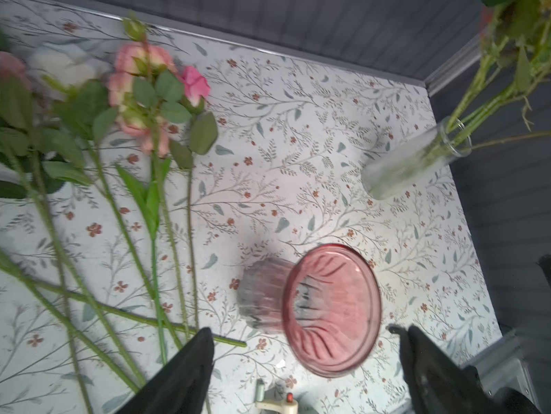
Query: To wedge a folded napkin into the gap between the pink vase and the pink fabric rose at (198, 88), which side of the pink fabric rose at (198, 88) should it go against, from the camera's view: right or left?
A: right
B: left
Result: A
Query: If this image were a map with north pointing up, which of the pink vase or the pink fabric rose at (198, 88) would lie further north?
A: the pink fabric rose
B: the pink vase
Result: A
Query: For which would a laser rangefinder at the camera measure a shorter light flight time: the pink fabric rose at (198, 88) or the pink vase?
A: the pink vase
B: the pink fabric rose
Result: A
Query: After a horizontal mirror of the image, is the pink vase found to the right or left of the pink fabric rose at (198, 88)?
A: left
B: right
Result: A
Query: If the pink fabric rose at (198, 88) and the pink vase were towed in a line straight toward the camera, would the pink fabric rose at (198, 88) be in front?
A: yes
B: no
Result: B
